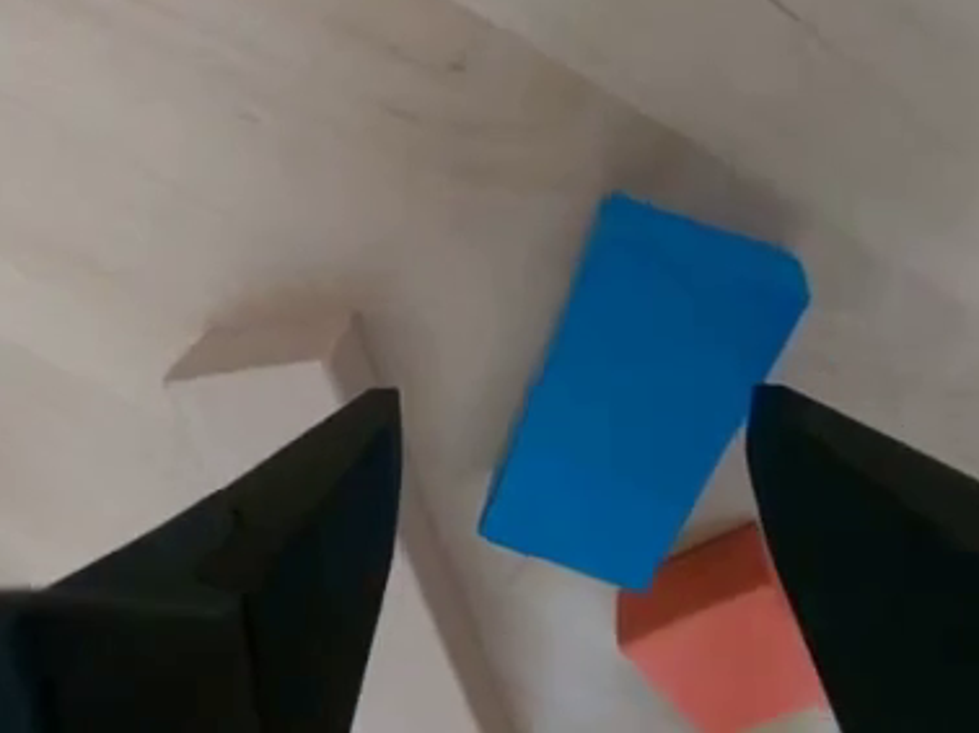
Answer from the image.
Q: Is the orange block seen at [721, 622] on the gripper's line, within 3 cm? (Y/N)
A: N.
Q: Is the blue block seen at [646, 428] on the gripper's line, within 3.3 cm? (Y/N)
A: Y.
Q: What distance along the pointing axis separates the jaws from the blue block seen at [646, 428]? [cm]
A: About 0.8 cm along the axis.
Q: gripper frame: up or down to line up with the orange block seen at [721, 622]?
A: Move down.
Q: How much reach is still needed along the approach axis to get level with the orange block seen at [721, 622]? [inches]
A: 0.6 in.
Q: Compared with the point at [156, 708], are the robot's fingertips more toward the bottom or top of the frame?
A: The robot's fingertips are nearer the top of the frame than the point at [156, 708].
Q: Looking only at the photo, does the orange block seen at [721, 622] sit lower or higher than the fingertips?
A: In the photo, the orange block seen at [721, 622] appears lower than the fingertips.
